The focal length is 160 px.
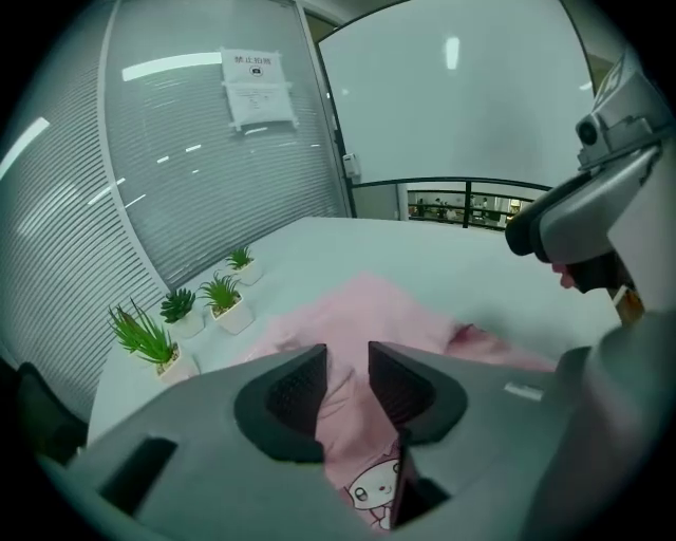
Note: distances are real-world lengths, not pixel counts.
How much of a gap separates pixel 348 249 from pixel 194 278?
0.567 meters

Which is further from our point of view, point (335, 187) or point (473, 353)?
point (335, 187)

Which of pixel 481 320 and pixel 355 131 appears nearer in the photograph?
pixel 481 320

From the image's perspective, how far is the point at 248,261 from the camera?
1.053ft

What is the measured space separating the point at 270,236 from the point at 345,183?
517 mm

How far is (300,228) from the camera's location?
0.599 meters

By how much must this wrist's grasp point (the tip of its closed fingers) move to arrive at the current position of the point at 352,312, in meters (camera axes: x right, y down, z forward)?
(0.004, 0.002, 0.086)

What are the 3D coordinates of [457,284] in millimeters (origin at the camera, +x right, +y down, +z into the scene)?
(166, 24, 201)

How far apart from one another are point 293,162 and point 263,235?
16.28 inches

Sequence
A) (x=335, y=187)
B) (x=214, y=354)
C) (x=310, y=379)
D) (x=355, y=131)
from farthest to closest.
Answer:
1. (x=335, y=187)
2. (x=355, y=131)
3. (x=214, y=354)
4. (x=310, y=379)

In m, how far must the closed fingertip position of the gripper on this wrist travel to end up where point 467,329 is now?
0.128

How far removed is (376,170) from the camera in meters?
0.717

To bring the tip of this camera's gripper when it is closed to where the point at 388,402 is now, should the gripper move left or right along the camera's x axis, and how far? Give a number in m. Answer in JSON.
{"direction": "right", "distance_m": 0.020}

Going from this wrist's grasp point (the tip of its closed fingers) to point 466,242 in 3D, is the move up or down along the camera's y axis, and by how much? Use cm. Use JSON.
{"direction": "up", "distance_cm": 10.7}

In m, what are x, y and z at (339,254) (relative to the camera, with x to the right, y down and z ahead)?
(-0.008, -0.031, 0.354)

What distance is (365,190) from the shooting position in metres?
1.268

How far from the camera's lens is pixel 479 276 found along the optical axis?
201 millimetres

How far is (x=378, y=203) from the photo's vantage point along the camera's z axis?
4.811 ft

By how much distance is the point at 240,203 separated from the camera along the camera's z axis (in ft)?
1.968

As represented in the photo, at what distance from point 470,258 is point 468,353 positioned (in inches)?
7.44

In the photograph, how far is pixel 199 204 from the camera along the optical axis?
477mm

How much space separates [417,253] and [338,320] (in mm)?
203

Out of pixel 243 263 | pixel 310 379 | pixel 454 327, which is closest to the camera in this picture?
pixel 310 379

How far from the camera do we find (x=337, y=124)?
66.5cm

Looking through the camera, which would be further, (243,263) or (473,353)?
(243,263)

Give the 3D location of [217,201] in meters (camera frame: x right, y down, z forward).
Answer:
(-0.515, -0.273, 0.526)

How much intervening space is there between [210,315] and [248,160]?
0.670 m
